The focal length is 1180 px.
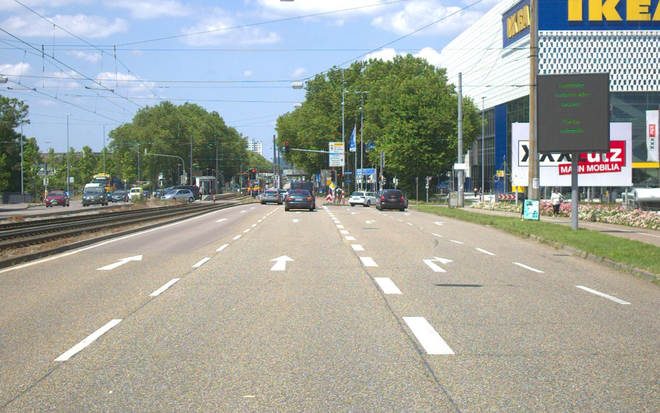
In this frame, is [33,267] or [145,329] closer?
[145,329]

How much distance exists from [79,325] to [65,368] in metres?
3.03

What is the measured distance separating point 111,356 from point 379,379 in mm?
2558

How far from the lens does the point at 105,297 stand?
15.7 metres

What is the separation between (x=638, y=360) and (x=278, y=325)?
3.98m

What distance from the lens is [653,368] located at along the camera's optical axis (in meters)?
10.0

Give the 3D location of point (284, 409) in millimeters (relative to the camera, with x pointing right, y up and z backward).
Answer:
(-305, -1363, -8000)

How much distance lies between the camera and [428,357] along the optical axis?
10.3m

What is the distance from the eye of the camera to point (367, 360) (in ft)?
33.9

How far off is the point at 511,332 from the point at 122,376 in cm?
459

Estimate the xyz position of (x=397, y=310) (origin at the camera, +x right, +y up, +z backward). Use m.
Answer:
(0.82, -1.25, -14.33)

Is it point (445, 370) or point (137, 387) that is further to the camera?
point (445, 370)

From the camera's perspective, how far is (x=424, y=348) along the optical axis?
36.1 ft

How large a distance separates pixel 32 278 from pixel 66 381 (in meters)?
10.2

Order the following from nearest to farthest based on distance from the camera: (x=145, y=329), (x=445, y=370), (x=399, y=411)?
(x=399, y=411) < (x=445, y=370) < (x=145, y=329)

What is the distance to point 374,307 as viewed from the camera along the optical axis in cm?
1470

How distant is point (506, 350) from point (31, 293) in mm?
8009

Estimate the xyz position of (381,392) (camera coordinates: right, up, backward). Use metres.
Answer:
(0.38, -1.37, -8.73)

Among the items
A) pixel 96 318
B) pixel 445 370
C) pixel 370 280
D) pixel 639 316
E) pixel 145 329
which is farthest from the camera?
pixel 370 280

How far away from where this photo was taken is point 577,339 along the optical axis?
11.8m

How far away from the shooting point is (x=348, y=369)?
979 centimetres

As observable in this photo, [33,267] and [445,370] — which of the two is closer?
[445,370]

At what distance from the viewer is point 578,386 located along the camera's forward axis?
9.09 meters
